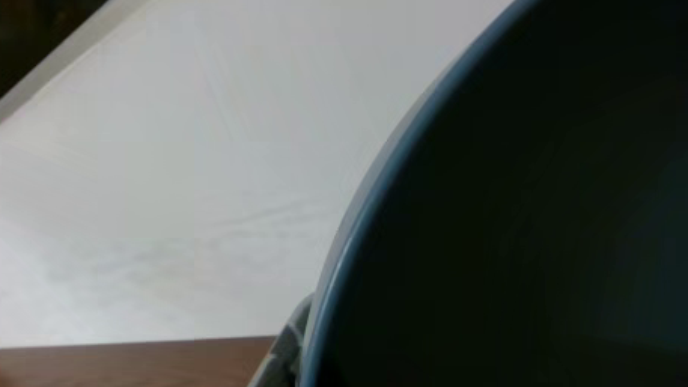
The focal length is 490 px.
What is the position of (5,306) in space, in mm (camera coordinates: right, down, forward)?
(-635, 211, 834)

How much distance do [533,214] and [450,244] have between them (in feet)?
0.074

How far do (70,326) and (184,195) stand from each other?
0.485 meters

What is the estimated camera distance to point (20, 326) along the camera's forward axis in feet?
2.834

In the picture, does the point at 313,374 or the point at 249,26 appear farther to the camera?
the point at 249,26

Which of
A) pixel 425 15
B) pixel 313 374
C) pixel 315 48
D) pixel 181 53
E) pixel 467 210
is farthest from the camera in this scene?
pixel 181 53

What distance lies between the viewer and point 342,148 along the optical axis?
370 mm

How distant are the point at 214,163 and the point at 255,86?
0.304 ft

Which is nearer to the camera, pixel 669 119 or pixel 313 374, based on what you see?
pixel 313 374

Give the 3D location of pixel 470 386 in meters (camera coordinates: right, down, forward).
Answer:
(0.030, 0.047, 0.121)

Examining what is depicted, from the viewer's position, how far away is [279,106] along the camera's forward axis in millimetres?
370

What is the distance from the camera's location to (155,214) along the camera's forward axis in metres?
0.500

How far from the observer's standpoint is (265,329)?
0.545 metres

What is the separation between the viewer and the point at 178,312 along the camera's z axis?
60.0cm

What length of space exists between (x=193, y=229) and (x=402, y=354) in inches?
16.32

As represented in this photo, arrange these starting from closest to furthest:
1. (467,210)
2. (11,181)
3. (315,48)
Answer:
1. (467,210)
2. (315,48)
3. (11,181)

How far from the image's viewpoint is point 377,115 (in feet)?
1.133

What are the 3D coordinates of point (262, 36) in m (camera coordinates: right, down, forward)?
(-0.058, -0.109, 0.343)

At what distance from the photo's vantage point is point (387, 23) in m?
0.309

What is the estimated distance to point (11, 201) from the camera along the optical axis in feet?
1.977

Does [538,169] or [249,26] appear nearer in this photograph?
[538,169]

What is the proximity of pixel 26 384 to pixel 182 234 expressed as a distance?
1.772 feet

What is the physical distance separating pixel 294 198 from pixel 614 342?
1.000 feet
